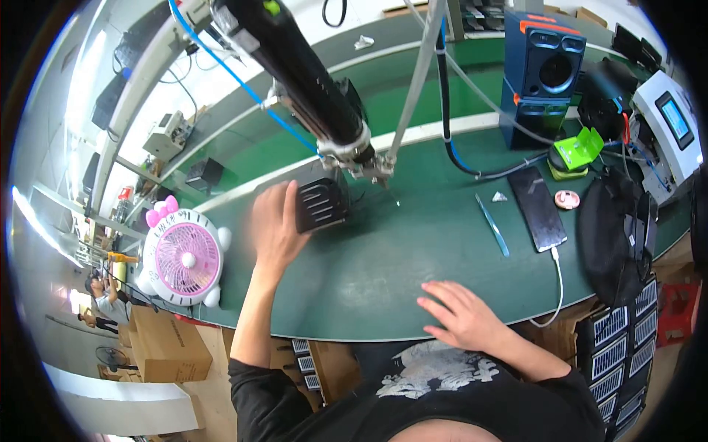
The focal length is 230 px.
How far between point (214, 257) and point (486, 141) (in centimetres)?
74.7

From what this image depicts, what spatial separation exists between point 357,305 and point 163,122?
1.556 meters

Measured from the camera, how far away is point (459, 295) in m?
0.288

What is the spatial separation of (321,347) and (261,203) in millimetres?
447

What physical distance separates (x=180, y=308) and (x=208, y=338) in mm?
1538

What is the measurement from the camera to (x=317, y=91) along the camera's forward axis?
148 mm

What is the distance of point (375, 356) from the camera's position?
1.541 feet

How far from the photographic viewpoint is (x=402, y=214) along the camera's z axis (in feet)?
1.398

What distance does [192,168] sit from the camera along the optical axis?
29.43 inches

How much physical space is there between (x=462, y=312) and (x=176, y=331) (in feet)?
6.995

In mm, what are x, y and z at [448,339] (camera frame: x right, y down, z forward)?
(141, 180, 290)

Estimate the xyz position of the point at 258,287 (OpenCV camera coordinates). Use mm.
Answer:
(-159, 110, 341)

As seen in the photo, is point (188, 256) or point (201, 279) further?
point (201, 279)

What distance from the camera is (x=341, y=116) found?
17.5 cm

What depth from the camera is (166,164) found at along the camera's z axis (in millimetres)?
1267

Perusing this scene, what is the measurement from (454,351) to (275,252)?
404 mm

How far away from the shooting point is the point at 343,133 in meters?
0.190

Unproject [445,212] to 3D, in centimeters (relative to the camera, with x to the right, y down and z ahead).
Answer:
(16.8, -1.6, 39.2)

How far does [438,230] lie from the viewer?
38.7 centimetres
